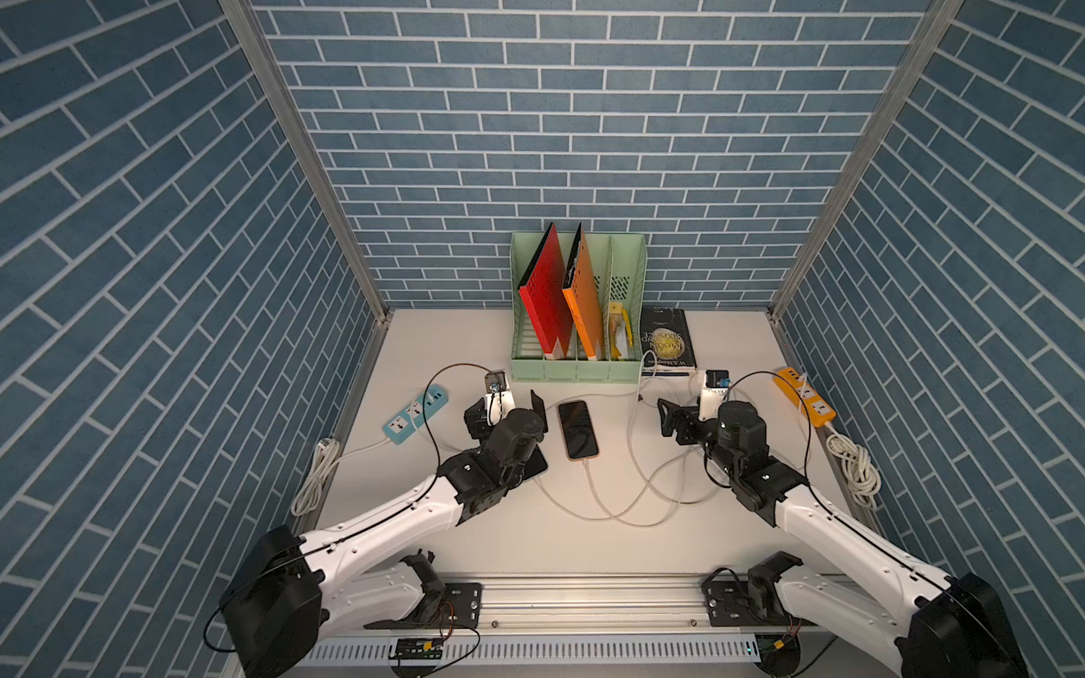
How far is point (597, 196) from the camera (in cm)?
99.2
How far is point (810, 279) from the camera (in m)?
1.129
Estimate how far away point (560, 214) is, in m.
1.024
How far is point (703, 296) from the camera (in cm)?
125.1
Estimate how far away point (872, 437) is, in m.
0.902
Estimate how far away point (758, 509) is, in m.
0.601
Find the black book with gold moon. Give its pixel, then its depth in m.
(664, 331), 1.148 m
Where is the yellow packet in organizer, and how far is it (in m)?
(620, 334), 1.118 m
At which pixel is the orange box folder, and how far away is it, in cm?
(580, 288), 87.4 cm
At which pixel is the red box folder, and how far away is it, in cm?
(544, 293), 86.0 cm
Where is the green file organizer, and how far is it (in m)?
(616, 263), 1.057 m
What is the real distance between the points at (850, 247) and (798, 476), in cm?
64.7
